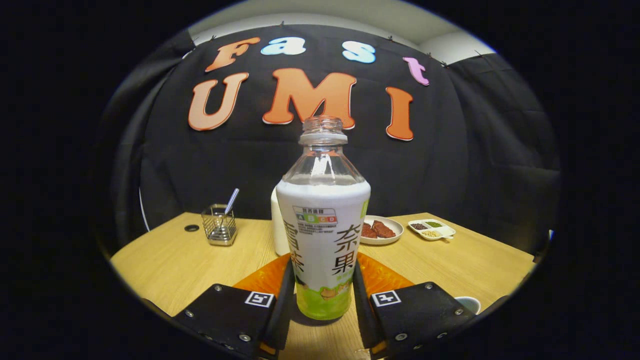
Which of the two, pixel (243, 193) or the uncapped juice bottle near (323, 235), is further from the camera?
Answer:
pixel (243, 193)
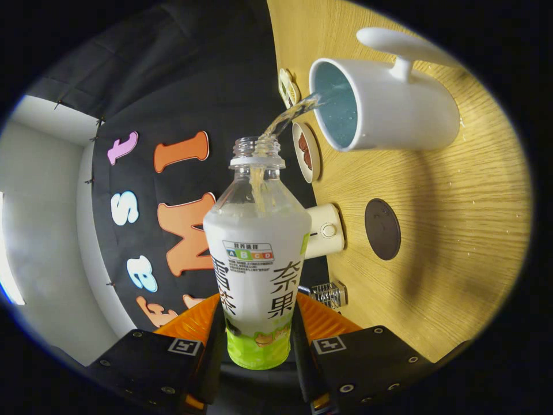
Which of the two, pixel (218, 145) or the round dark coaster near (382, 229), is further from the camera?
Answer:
pixel (218, 145)
